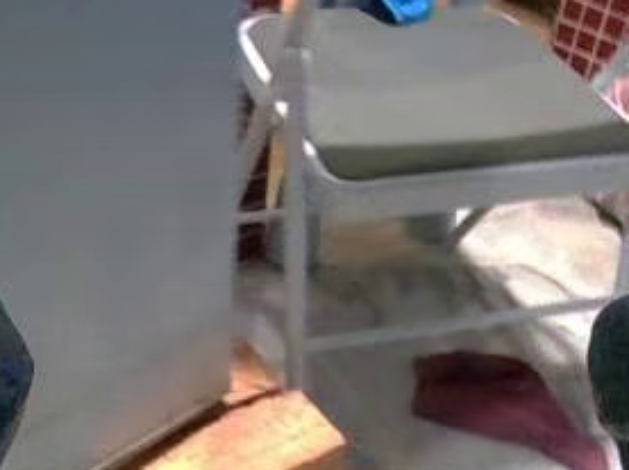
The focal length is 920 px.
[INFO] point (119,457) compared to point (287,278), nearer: point (119,457)
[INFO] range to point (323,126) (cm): 94.9
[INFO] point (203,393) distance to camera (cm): 84.5
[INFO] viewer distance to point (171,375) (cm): 80.0
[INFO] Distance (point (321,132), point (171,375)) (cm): 29.8
